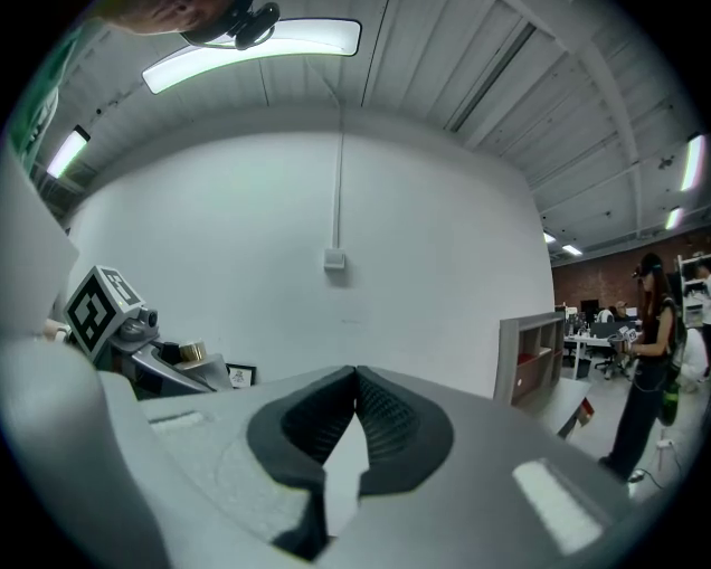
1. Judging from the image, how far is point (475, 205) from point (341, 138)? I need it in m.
0.989m.
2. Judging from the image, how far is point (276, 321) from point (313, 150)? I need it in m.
0.948m.
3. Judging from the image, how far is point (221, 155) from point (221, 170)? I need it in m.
0.140m.
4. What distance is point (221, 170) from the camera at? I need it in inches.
28.1in.
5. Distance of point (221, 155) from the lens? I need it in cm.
72.4cm.
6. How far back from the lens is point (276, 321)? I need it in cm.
67.5cm.
